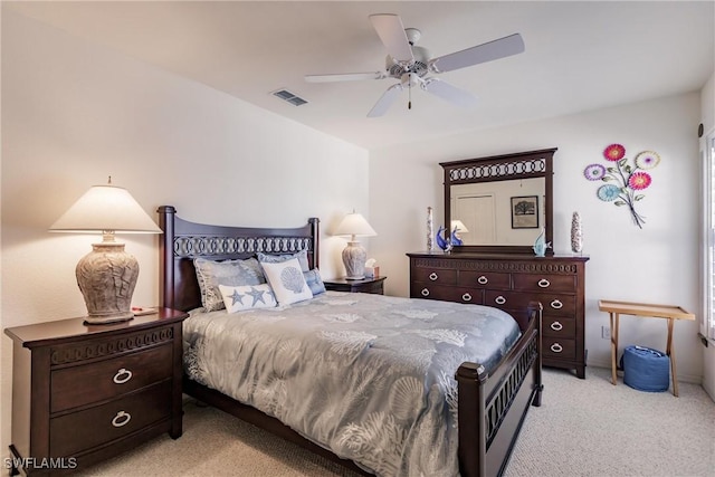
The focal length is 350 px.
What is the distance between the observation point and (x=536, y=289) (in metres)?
3.48

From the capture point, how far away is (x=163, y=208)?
2.70m

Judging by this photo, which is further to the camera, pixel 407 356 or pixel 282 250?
pixel 282 250

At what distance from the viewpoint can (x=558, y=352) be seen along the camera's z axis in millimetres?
3406

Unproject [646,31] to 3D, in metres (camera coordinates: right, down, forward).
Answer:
(1.86, -1.33, 2.25)

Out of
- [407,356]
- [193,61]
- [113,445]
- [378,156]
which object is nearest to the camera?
[407,356]

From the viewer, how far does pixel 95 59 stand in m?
2.40

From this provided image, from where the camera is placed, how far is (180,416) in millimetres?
2342

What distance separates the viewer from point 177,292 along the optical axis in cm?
279

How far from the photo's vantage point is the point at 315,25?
216 cm

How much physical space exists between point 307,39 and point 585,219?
3.27 m

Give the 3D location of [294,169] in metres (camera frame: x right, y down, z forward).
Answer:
(-0.72, -0.79, 4.01)

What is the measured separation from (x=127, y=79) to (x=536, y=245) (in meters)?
3.94

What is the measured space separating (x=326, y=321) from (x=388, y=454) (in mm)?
939

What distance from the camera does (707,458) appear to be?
2.07 m

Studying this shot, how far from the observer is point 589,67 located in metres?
2.72

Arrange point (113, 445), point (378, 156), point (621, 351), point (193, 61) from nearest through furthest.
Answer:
point (113, 445)
point (193, 61)
point (621, 351)
point (378, 156)

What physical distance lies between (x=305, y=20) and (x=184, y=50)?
0.98 metres

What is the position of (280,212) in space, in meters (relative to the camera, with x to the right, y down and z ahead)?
(-0.84, -0.28, 3.85)

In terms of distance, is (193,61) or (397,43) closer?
(397,43)

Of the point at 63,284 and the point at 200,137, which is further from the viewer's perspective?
the point at 200,137

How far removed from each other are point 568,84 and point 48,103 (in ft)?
12.8

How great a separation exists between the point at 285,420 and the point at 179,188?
2.02 metres
